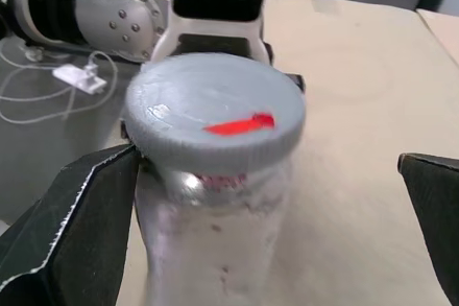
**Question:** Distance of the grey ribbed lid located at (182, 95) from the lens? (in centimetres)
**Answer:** 10.3 centimetres

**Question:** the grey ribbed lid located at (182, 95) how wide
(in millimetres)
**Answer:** 43 millimetres

